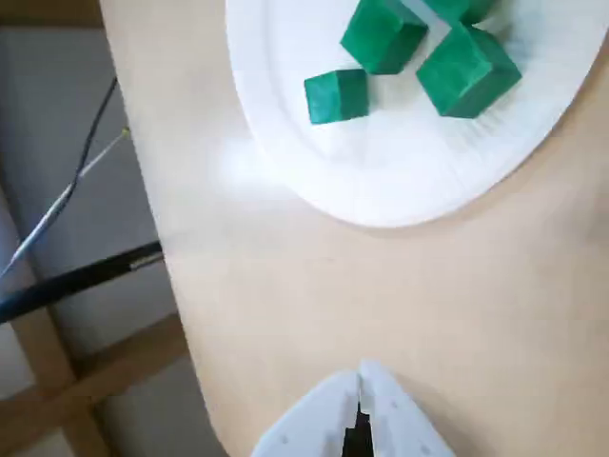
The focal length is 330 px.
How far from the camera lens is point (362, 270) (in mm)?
166

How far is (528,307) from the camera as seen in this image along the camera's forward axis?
0.123m

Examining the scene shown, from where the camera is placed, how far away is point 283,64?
0.153 metres

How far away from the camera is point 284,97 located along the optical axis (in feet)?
0.519

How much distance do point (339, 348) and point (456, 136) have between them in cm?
12.9

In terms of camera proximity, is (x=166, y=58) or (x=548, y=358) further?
(x=166, y=58)

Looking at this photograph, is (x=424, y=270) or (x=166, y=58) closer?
(x=424, y=270)

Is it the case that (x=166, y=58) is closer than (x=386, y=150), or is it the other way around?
(x=386, y=150)

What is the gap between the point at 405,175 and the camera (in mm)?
129

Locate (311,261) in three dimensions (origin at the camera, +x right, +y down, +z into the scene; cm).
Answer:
(1.9, 0.6, 18.5)

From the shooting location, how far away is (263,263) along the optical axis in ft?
0.688

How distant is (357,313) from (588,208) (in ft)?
0.341

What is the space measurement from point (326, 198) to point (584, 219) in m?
0.093

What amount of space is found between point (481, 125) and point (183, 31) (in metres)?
0.166

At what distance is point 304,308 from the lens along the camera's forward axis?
20.2 centimetres

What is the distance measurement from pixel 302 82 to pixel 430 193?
0.076 m

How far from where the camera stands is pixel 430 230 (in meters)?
0.137

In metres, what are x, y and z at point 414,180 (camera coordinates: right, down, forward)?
(0.052, -0.027, 0.127)

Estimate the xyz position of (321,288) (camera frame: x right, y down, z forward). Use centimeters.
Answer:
(2.5, 2.2, 18.8)

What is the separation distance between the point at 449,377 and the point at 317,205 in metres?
0.101

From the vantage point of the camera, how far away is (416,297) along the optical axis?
15.1cm
